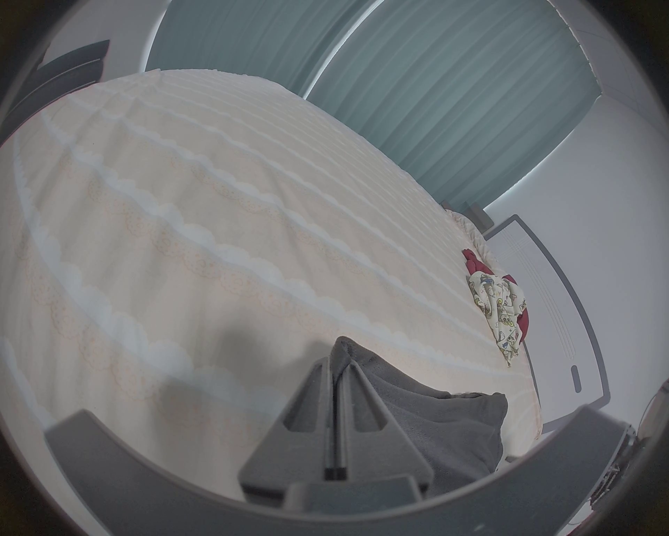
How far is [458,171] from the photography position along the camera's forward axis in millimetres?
1206

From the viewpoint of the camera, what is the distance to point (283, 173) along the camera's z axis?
0.211 meters

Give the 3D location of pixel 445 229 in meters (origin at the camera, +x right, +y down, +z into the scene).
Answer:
(0.483, -0.166, 0.692)

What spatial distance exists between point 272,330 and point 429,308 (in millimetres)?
221

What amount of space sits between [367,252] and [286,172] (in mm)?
147

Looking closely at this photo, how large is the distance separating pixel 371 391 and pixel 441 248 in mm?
507

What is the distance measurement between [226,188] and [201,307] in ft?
0.372

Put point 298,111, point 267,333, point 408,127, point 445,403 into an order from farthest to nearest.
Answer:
point 408,127 → point 298,111 → point 445,403 → point 267,333

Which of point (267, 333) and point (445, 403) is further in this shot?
point (445, 403)

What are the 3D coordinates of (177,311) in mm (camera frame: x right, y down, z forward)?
(-85, 24, 79)

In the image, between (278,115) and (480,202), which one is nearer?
(278,115)

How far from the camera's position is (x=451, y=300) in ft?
0.992

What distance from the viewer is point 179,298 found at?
8.3 cm

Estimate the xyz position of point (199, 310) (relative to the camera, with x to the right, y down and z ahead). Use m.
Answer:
(-0.076, 0.024, 0.087)

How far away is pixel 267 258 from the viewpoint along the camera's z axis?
0.436 ft

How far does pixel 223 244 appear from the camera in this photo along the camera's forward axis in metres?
0.117

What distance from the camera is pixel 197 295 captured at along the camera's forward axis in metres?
0.090

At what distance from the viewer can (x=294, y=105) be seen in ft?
1.739

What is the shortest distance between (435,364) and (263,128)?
445 mm

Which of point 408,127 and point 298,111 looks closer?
point 298,111

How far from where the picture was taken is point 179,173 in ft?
0.395

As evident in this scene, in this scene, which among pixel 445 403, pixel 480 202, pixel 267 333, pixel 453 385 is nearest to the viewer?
pixel 267 333

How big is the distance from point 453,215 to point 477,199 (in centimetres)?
60.5
